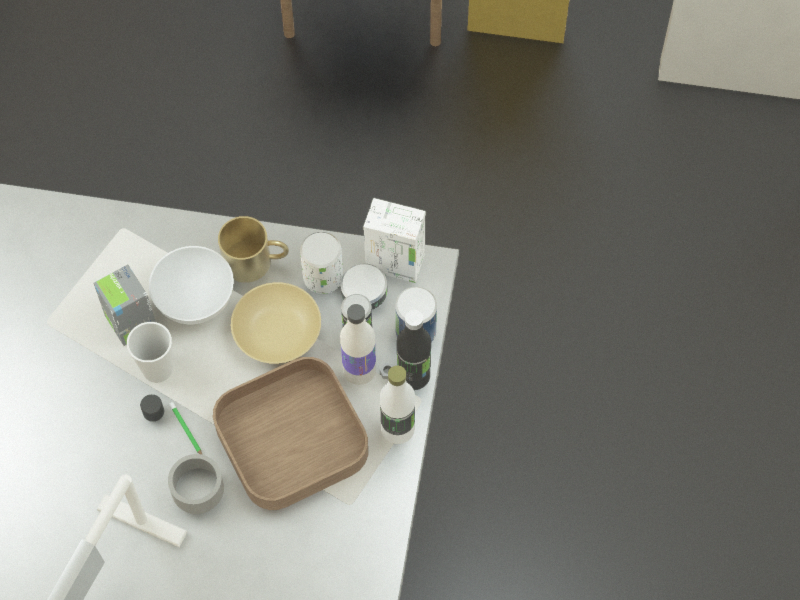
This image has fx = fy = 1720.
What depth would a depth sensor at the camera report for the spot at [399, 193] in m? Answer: 4.24 meters
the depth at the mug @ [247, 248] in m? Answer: 3.19 meters
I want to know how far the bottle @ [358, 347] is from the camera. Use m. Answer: 2.94 meters
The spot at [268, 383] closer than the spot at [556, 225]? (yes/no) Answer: yes
